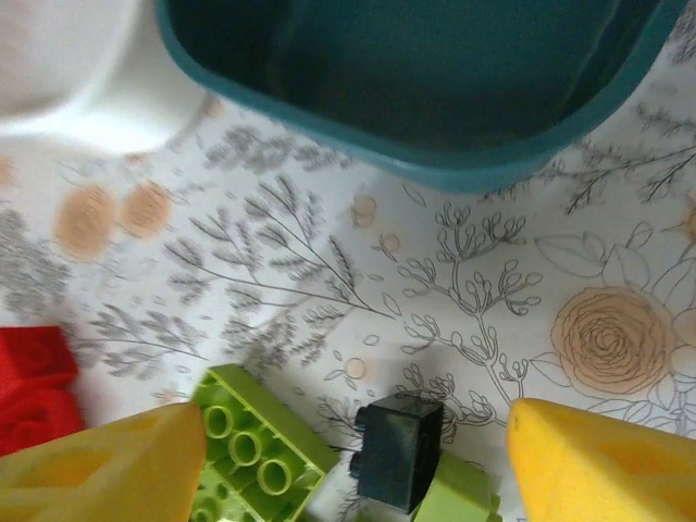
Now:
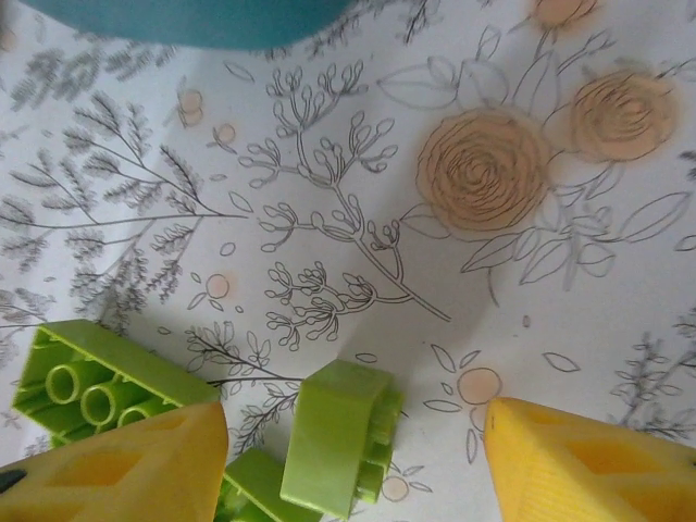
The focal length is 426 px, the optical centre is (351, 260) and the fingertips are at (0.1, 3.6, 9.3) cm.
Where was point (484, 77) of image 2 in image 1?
[630, 263]
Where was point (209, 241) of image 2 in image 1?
[356, 329]
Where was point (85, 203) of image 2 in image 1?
[251, 264]
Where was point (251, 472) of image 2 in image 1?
out of view
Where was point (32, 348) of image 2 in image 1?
[197, 385]
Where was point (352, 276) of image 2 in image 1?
[477, 395]
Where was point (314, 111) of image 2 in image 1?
[474, 247]
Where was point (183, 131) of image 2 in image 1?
[352, 229]
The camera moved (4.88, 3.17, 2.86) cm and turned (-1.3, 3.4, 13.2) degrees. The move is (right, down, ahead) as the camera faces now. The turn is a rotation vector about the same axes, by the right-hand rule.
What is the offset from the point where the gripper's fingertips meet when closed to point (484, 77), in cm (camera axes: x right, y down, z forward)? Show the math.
In image 1: (630, 263)
Lens distortion: small
Corrected for the turn = (630, 263) rotated by (1.3, -3.4, -13.2) degrees = (588, 195)
Disparity in y = 195 - 77 = 118 px
Pixels from centre = 195 - 260 = -65 px
Depth = (focal length · move down - pixels from centre · move ahead) / disparity = (426 · 3.17 - (-65) · 2.86) / 118 = (1350.42 - (-185.9)) / 118 = 1536.32 / 118 = 13.0 cm
Right of the camera = (x - centre x) · depth / focal length = (484 - 351) · 13.0 / 426 = 4.1 cm
Down from the camera = (y - centre y) · depth / focal length = (77 - 260) · 13.0 / 426 = -5.6 cm
Offset = (right, down, depth) - fingertips = (4.1, -5.6, 13.0) - (0.1, 3.6, 9.3) = (4.0, -9.2, 3.7) cm
Between the fingers? no
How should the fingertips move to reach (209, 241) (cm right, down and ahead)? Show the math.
In image 1: (356, 329)
Lens distortion: small
Corrected for the turn = (356, 329) rotated by (1.3, -3.4, -13.2) degrees = (345, 319)
Disparity in x = 345 - 209 = 136 px
Pixels from centre = 345 - 351 = -6 px
Depth = (focal length · move right - pixels from centre · move ahead) / disparity = (426 · 4.88 - (-6) · 2.86) / 136 = (2078.88 - (-17.16)) / 136 = 2096.04 / 136 = 15.4 cm
Right of the camera = (x - centre x) · depth / focal length = (209 - 351) · 15.4 / 426 = -5.1 cm
Down from the camera = (y - centre y) · depth / focal length = (241 - 260) · 15.4 / 426 = -0.7 cm
Offset = (right, down, depth) - fingertips = (-5.1, -0.7, 15.4) - (0.1, 3.6, 9.3) = (-5.2, -4.3, 6.1) cm
Between the fingers? no
